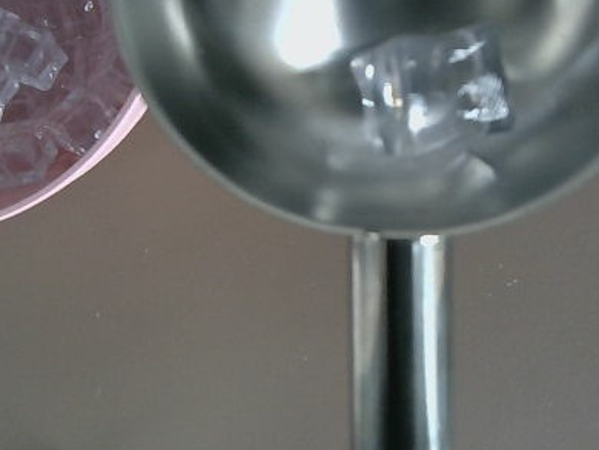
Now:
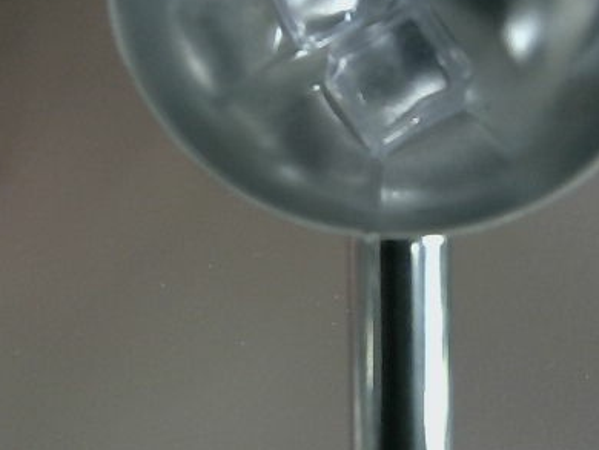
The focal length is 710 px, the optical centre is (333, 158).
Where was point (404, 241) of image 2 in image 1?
on the gripper
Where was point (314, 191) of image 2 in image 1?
moved
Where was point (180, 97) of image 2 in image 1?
moved
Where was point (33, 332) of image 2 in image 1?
[172, 232]
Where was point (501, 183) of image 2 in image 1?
moved
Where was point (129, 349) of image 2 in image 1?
[268, 274]
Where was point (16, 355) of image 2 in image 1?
[145, 253]
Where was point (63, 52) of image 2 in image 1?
out of view
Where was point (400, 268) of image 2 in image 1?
on the gripper
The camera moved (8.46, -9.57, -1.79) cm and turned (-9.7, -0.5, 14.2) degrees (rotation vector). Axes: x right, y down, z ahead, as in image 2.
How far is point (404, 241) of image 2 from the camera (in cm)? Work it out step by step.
Match in image 1: it moves with the camera, so can't triangulate
Depth by eye ≈ 10.6 cm
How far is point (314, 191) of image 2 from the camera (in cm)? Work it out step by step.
Match in image 1: it moved, so can't triangulate
Depth by eye ≈ 12.5 cm
